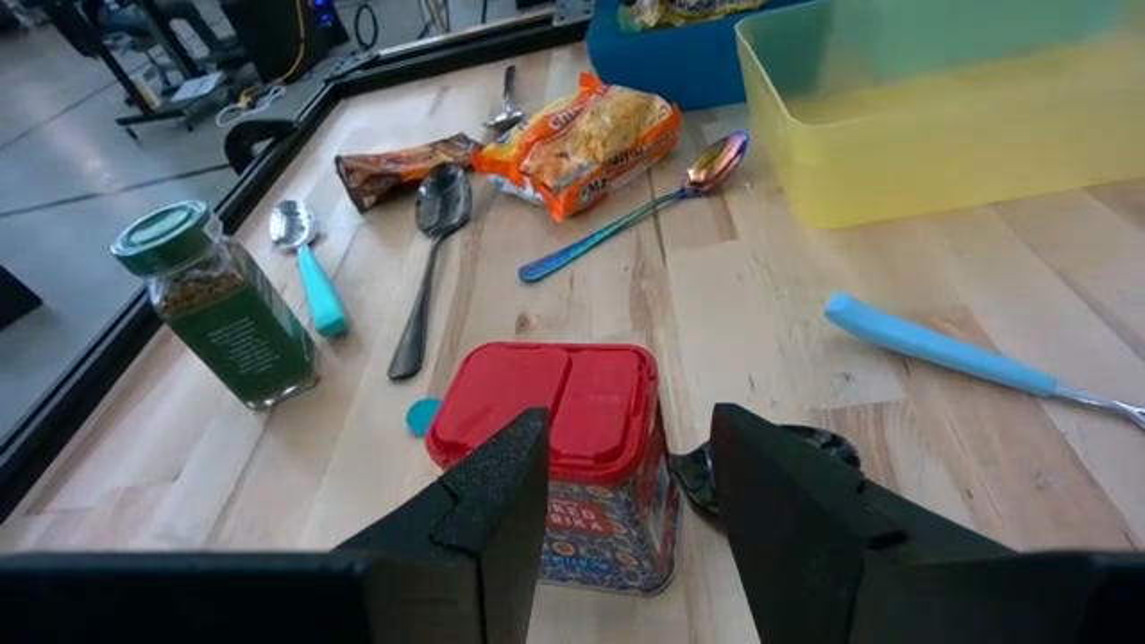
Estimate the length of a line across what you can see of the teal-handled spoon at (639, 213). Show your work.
Real span ≈ 16.3 cm
Edge pixels: (533, 281), (747, 144)
Span in the image = √((747 - 533)² + (281 - 144)²) = 254 px
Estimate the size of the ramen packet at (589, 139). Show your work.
Real span ≈ 11.5 cm
Edge pixels: (517, 194), (650, 94)
Span in the image = √((650 - 517)² + (194 - 94)²) = 166 px
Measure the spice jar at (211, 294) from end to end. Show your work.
Real span ≈ 11.2 cm
Edge pixels: (151, 214), (289, 397)
Span in the image = √((289 - 151)² + (397 - 214)²) = 229 px
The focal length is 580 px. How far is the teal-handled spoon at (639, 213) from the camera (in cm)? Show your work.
Depth = focal length · real span / span in the image = 580 · 16.3 / 254 = 37.2 cm
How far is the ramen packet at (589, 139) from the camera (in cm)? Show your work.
Depth = focal length · real span / span in the image = 580 · 11.5 / 166 = 40.2 cm
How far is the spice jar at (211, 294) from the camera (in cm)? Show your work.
Depth = focal length · real span / span in the image = 580 · 11.2 / 229 = 28.4 cm
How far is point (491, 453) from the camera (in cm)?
8.3
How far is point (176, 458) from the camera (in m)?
0.307
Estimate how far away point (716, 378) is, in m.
0.265
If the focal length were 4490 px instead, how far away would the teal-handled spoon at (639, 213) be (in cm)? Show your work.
Depth = focal length · real span / span in the image = 4490 · 16.3 / 254 = 288.1 cm
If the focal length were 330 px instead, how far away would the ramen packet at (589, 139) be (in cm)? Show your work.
Depth = focal length · real span / span in the image = 330 · 11.5 / 166 = 22.9 cm
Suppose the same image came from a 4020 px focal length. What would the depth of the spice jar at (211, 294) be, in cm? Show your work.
Depth = focal length · real span / span in the image = 4020 · 11.2 / 229 = 196.6 cm
